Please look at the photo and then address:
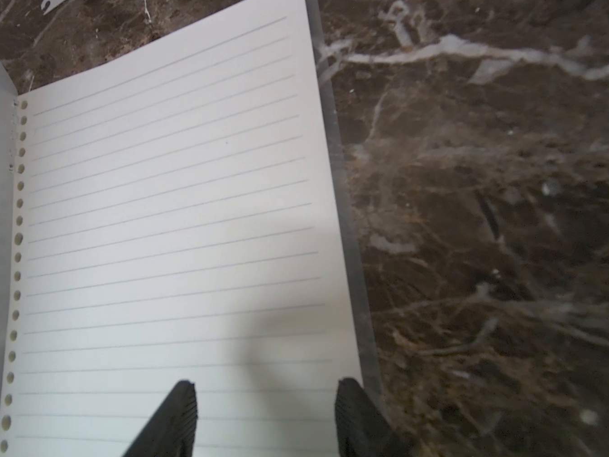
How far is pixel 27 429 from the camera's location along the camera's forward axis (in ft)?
0.429

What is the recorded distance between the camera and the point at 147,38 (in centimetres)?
15.6

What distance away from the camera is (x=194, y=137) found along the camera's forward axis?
0.448ft

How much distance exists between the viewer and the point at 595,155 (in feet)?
0.353

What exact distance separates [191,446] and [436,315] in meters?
0.089

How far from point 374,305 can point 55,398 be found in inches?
5.95

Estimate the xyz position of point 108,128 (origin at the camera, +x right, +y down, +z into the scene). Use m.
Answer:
(-0.106, -0.050, 0.150)

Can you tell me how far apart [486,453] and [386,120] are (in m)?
0.107

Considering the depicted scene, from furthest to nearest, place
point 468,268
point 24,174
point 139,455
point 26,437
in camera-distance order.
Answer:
point 24,174
point 26,437
point 468,268
point 139,455

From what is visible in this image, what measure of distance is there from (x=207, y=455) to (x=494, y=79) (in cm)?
16.8

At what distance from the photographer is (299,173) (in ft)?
0.408

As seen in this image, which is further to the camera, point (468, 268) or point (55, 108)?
point (55, 108)

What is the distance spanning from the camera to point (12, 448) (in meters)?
0.131

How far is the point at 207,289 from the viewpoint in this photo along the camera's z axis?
4.89 inches

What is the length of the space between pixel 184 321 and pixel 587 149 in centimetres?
15.3

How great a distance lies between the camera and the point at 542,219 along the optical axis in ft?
0.353

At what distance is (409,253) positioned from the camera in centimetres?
11.4

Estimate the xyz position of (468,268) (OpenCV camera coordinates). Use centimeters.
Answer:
(5.4, 1.2, 11.0)

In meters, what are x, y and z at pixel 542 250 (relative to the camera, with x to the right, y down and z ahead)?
(0.074, 0.006, 0.106)

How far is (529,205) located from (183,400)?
0.120 meters

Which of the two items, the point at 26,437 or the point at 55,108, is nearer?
the point at 26,437

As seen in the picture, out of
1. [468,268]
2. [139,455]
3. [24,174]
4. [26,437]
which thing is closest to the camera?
[139,455]

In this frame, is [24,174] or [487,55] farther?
[24,174]
